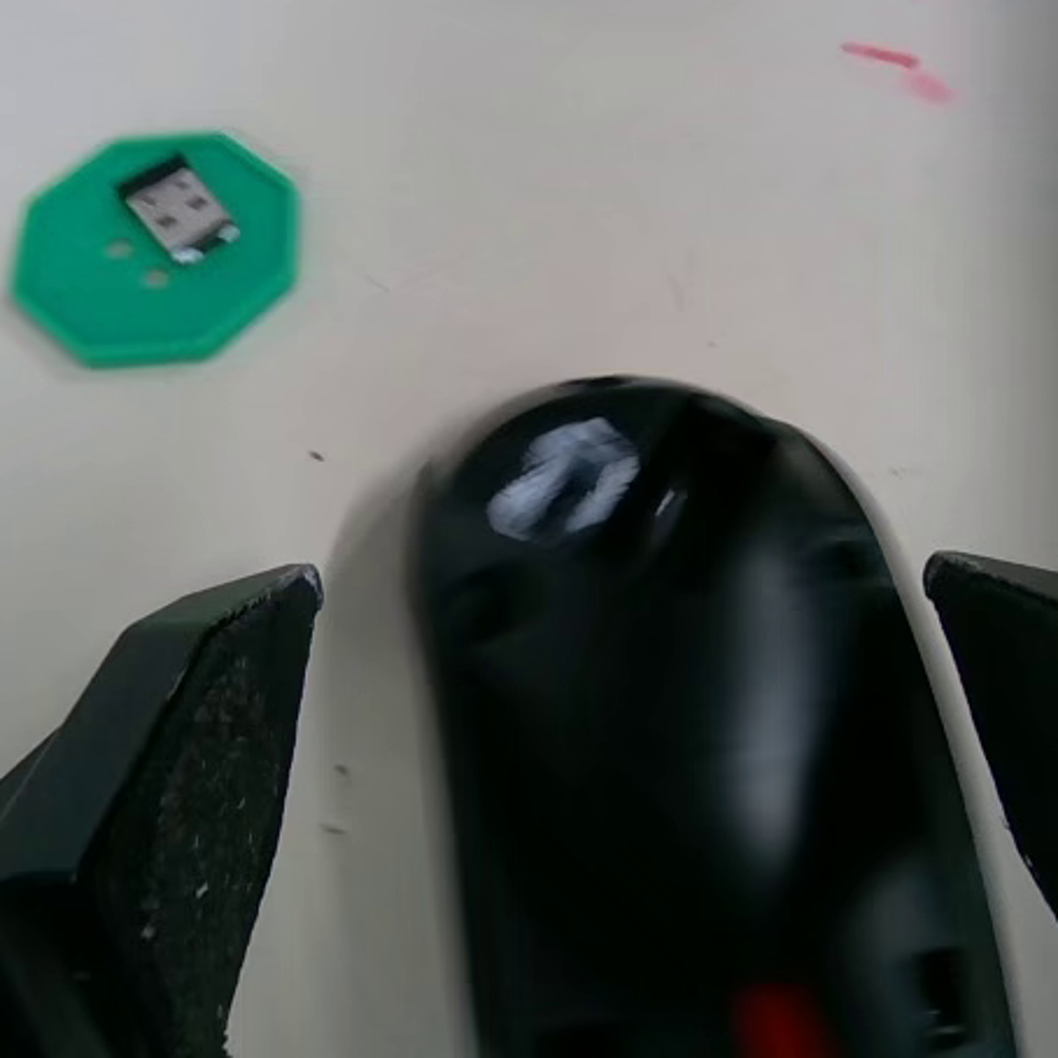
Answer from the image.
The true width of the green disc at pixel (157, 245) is 0.05 m.
